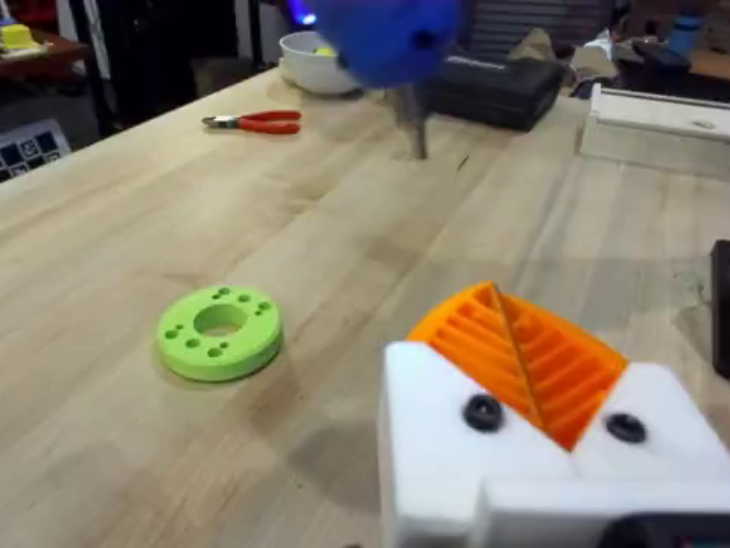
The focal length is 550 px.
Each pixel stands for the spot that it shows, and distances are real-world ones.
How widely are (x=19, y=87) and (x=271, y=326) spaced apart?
162.83 inches

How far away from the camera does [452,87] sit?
78.5 centimetres

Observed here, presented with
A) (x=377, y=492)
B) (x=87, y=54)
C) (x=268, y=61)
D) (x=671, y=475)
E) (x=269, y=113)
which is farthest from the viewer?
(x=268, y=61)

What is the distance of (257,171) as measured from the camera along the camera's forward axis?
647 millimetres

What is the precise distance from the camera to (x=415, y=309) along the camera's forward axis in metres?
0.45

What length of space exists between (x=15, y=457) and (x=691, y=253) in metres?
0.58

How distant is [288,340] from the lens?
41.6cm

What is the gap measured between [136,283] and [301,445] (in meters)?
0.22

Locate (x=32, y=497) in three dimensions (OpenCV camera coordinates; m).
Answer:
(-0.185, 0.124, 0.306)

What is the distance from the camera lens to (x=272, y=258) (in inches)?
19.83

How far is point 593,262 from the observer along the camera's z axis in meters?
0.52

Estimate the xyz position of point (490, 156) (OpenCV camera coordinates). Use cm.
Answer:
(15.9, -15.0, 70.6)

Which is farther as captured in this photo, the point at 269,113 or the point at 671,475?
the point at 269,113

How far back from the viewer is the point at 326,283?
0.47m

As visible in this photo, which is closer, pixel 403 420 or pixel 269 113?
pixel 403 420

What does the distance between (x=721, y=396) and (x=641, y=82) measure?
1121 millimetres

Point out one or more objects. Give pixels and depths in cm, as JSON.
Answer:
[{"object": "black case", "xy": [493, 92], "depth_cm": 75.9}, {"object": "white bowl", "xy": [311, 61], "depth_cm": 80.7}]

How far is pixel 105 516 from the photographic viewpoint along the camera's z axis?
0.30 metres
